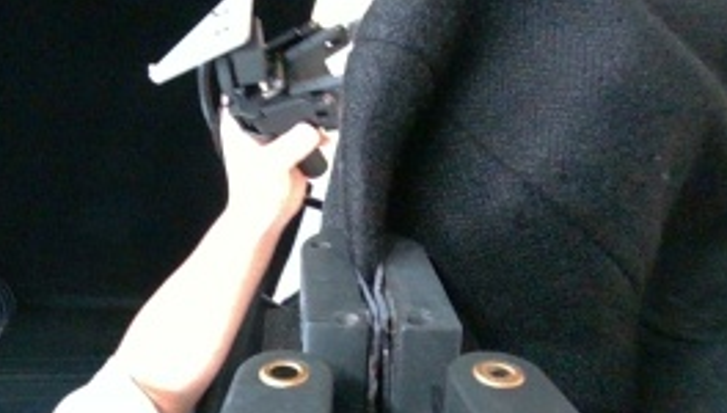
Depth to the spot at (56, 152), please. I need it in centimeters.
That's 117.8 cm.

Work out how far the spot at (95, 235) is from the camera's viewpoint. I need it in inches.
It's roughly 51.1 in from the lens.

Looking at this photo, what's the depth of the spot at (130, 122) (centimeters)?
Depth: 122.4 cm.

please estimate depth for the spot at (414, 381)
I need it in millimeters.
Its depth is about 81 mm.

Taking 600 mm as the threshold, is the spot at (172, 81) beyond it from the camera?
yes

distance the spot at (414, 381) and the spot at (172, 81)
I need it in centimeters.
Roughly 124.9 cm.

